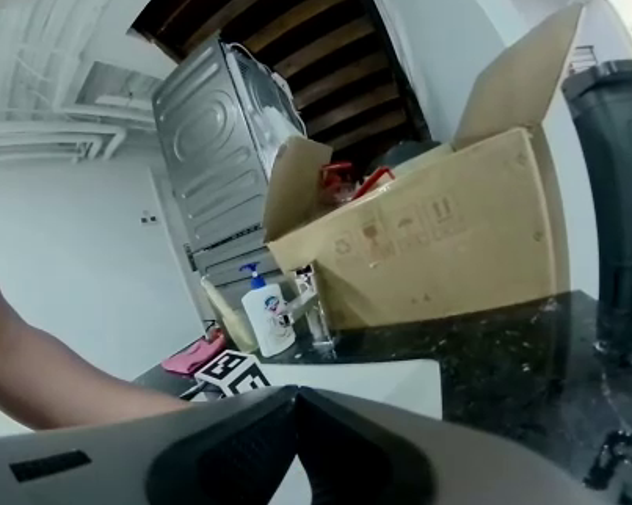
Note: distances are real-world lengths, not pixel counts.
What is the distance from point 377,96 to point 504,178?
188.2 centimetres

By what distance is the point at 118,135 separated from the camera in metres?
1.62

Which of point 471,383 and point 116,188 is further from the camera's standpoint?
point 116,188

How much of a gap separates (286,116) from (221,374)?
40.27 inches

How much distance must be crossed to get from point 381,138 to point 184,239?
2.39 m

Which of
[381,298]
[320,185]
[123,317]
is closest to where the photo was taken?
[381,298]

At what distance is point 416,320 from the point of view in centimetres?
43.2

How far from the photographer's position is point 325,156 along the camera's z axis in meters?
0.79

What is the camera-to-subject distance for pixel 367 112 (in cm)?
188.3

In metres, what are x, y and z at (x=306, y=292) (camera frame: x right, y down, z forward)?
(-0.018, 0.076, 0.444)

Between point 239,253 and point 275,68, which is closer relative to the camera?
point 239,253

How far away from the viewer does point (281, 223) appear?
60.9 centimetres

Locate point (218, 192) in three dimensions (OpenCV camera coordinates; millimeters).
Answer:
(-369, -237, 855)

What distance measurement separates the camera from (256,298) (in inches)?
18.24

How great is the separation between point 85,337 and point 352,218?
225.5 centimetres

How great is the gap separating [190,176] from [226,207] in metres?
0.24

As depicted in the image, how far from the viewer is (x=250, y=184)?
80.2cm

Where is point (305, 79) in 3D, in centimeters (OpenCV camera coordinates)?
(-6.5, -134.3, 163.1)

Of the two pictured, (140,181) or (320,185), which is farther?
(140,181)

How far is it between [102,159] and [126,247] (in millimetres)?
957

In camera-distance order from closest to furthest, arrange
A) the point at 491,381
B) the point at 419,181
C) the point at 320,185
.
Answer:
the point at 491,381
the point at 419,181
the point at 320,185

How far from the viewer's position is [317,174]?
766 millimetres

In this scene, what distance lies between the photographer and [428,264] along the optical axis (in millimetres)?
387
